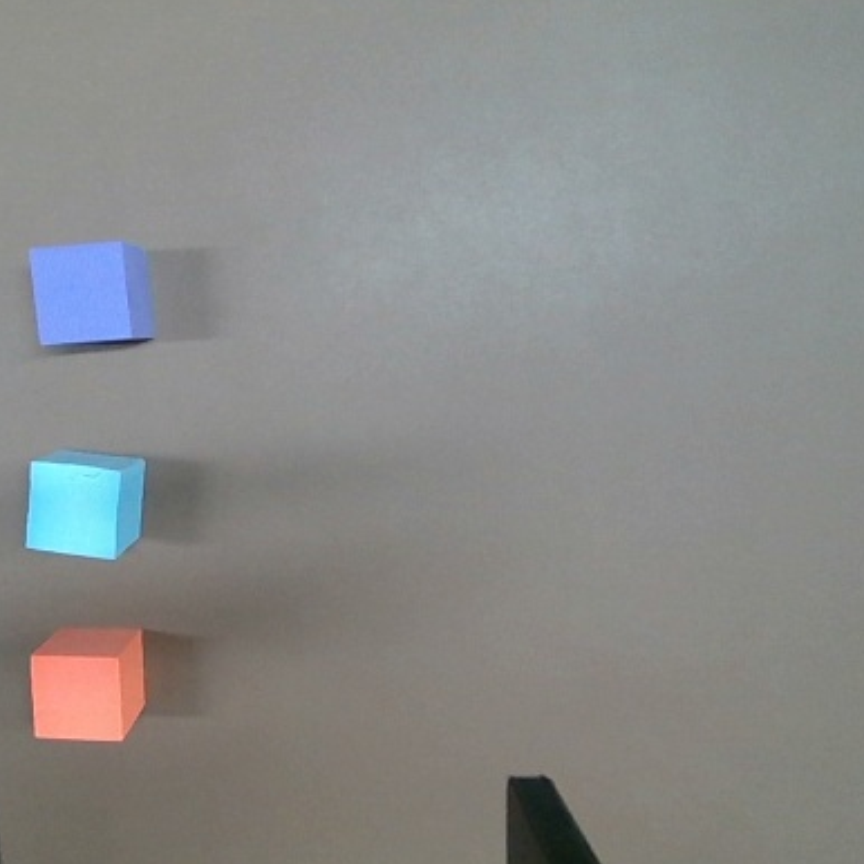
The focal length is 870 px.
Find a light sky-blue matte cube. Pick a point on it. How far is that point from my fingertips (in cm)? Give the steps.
Where the fingertips would meet: pixel (253, 793), depth ≈ 16.4 cm
Light sky-blue matte cube: pixel (88, 495), depth ≈ 55.6 cm
Ahead = object depth − fingertip depth = 55.6 − 16.4 = 39.2 cm
Right of the fingertips ≈ -13.1 cm
Down from the fingertips ≈ -4.8 cm
Distance = √(ahead² + right² + down²) = √(39.2² + (-13.1)² + (-4.8)²) = 41.6 cm
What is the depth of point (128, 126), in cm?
57.5
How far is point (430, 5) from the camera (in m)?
0.547
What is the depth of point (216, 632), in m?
0.638
